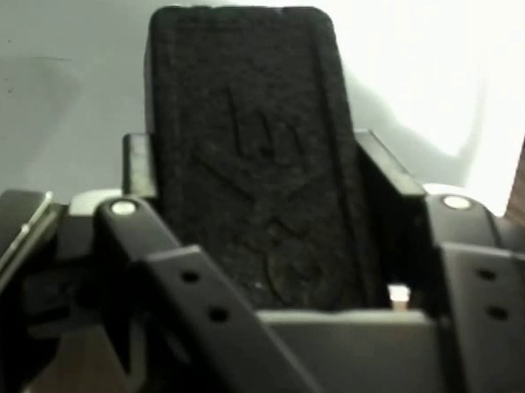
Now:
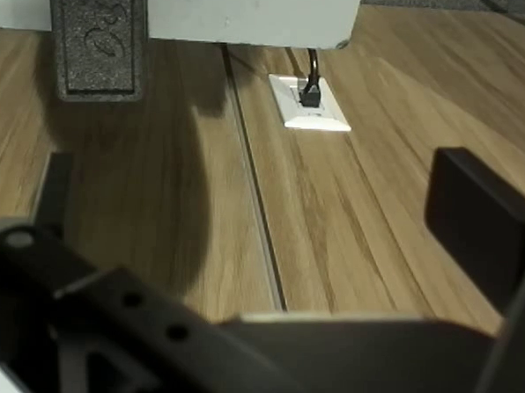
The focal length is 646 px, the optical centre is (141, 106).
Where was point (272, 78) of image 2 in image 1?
hidden
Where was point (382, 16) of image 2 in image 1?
hidden
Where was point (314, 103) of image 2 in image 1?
hidden
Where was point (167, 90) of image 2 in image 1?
hidden
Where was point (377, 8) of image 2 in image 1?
hidden
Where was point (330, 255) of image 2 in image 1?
out of view
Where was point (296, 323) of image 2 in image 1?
on the gripper
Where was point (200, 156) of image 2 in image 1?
hidden
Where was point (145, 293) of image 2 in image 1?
on the gripper
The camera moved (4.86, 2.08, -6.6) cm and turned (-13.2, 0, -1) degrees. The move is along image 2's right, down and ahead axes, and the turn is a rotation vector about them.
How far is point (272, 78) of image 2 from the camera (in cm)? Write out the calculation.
Same point in image 1: hidden, so can't triangulate
Estimated depth: about 91.4 cm
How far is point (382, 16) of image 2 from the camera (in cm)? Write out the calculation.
Same point in image 1: hidden, so can't triangulate
Estimated depth: about 116.2 cm
